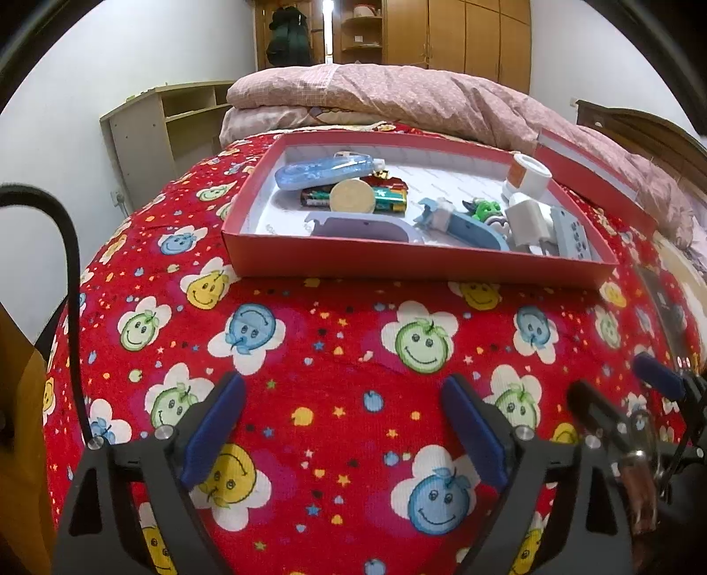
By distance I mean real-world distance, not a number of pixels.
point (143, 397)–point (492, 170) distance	36.0 centimetres
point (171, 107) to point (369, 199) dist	154.5 centimetres
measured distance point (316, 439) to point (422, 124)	75.5 centimetres
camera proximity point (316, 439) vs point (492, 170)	Point (316, 439)
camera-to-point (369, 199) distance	17.1 centimetres
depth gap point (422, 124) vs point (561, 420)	49.6 centimetres
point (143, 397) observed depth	10.3 centimetres
